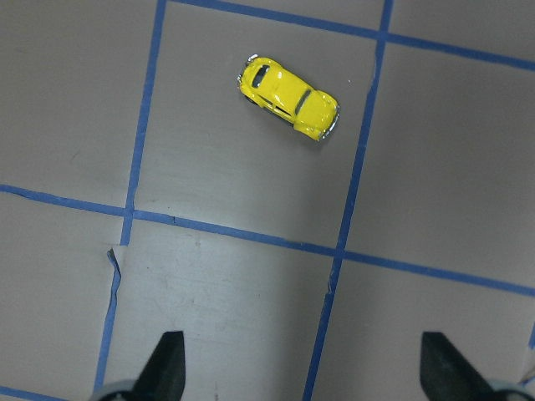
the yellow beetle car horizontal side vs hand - left
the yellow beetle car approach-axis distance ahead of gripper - 0.254 metres
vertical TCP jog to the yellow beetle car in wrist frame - up 0.151 metres
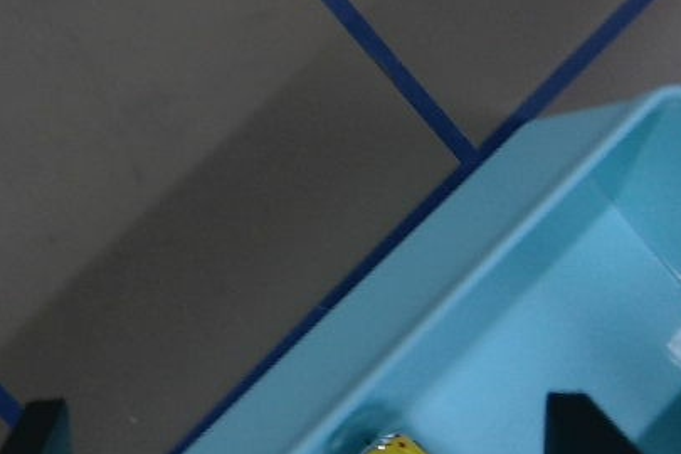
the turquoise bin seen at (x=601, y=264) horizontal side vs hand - right
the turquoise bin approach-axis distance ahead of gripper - 0.227 metres
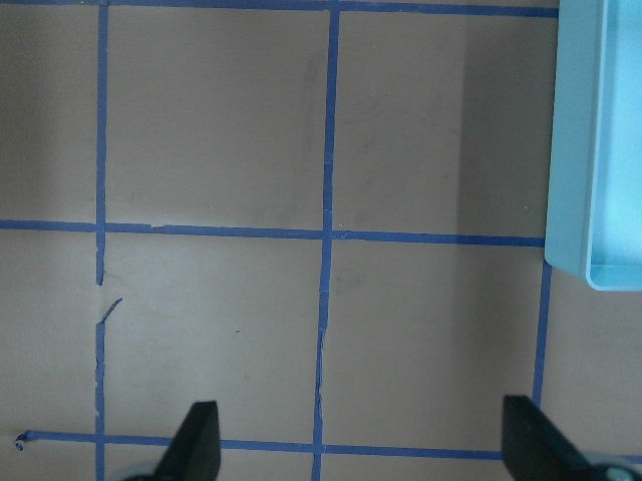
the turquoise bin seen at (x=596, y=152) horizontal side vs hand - right
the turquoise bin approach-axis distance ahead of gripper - 0.248 metres
